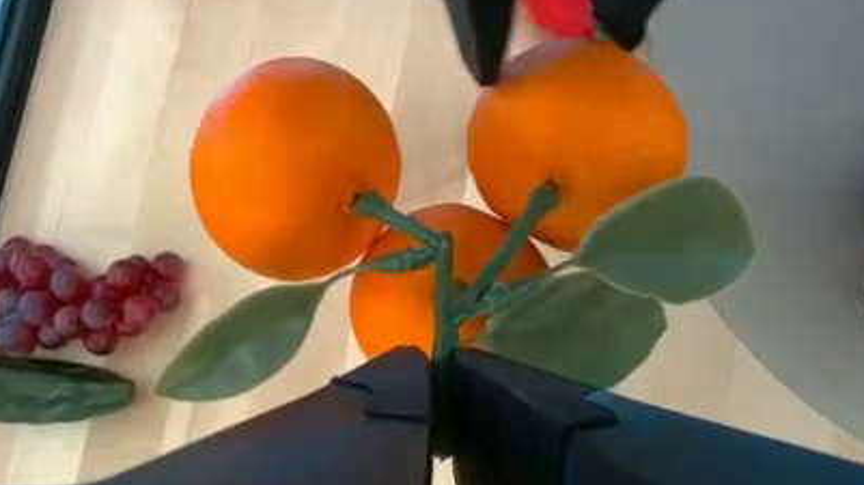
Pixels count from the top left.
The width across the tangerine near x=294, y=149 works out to 5 centimetres.
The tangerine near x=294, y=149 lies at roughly 14 centimetres from the camera.
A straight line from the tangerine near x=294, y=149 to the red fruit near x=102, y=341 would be 28 centimetres long.
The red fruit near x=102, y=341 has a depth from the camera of 38 centimetres.
